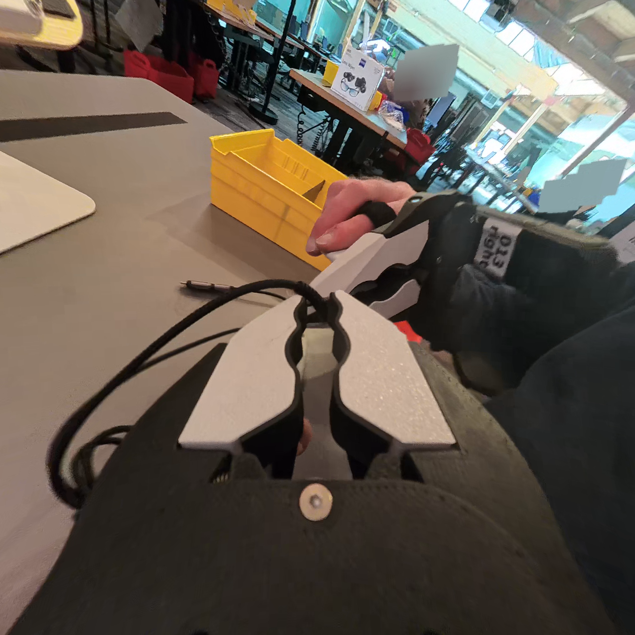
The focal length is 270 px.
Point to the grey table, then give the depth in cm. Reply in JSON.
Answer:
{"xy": [120, 213], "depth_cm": 36.2}

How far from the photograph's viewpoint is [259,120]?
323.6cm

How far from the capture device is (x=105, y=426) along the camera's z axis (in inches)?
8.31

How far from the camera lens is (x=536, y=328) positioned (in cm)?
35.4

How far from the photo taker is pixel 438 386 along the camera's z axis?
7.6 centimetres

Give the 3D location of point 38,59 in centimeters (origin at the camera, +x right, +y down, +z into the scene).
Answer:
(-199.7, -185.0, 190.9)

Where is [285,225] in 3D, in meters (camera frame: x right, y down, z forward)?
(-0.053, -0.151, 0.440)

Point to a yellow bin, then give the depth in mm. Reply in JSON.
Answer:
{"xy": [261, 192], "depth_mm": 415}

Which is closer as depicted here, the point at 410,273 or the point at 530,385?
the point at 410,273

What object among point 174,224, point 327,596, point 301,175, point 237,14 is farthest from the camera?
point 237,14

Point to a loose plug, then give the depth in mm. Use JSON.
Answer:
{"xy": [206, 285], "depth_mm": 329}

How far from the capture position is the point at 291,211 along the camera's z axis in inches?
16.41

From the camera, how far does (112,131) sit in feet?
1.57

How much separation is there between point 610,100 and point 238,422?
7859 millimetres

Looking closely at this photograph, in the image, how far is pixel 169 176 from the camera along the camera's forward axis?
46.4 centimetres

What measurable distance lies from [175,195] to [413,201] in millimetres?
418

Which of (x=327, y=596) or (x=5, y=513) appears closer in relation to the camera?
(x=327, y=596)

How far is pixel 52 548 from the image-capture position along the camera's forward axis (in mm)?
163

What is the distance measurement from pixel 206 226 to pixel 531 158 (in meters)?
6.49

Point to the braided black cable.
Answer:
(144,357)
